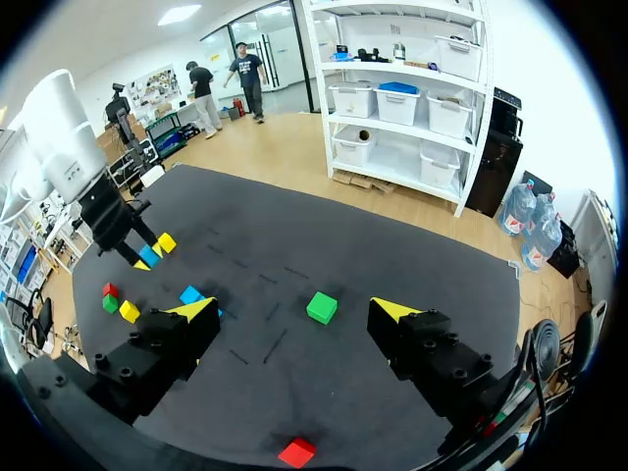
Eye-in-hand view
The spot at (159, 85) vs the spot at (362, 86), which is nearer the lens? The spot at (362, 86)
i need the depth for the spot at (336, 145) Approx. 59.7 in
How far from the camera would you say the spot at (328, 294) is? Approx. 11.7 in
